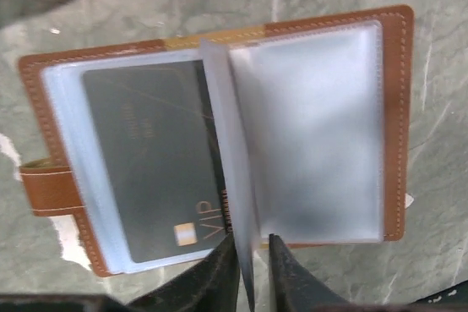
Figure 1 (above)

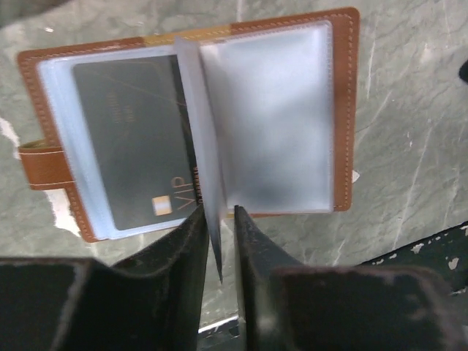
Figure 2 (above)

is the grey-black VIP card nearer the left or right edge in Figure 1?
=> left
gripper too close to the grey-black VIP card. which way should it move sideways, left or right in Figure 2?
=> right
